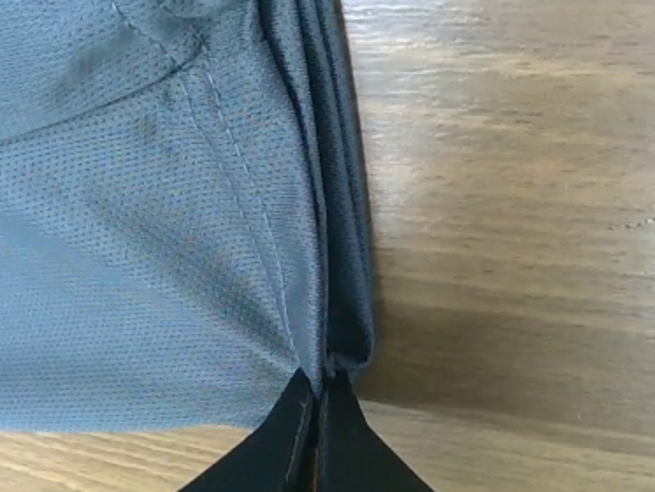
Between the point at 106,37 and the point at 130,322, the object deeper in the scene is the point at 130,322.
From where the picture was taken, the point at 69,102 is about 13.8 centimetres away.
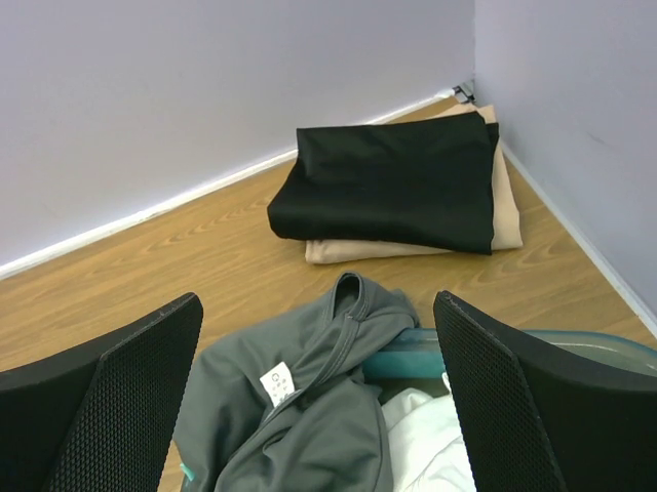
Between the point at 516,404 and the point at 540,236, the object deeper in the scene is the point at 540,236.
From where the picture was taken, the point at 485,464 is about 10.2 centimetres away.
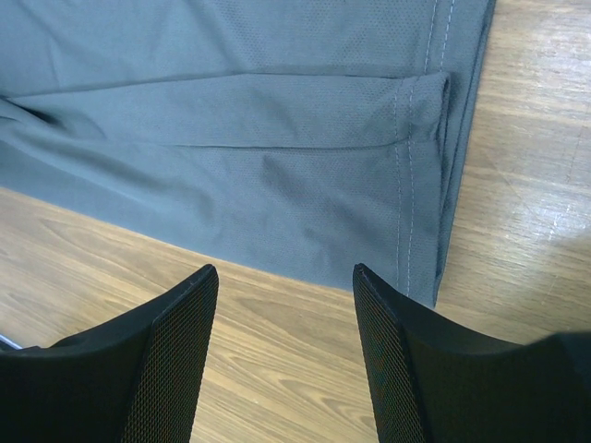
Between the point at 83,268 and the point at 396,74, the object deeper in the scene is the point at 83,268.
From where the picture was taken, the point at 535,20 is about 13.0 centimetres away.
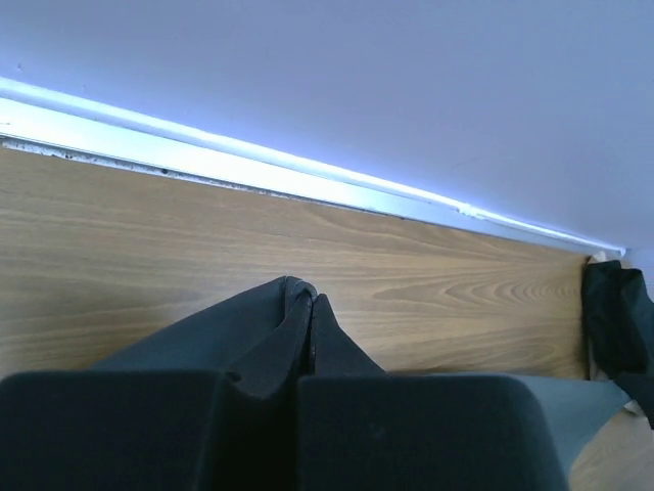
Between the point at 595,131 and the point at 342,88, the object deeper in the scene is the point at 595,131.
From where the picture was taken, the point at 218,104 is about 23.0 centimetres away.
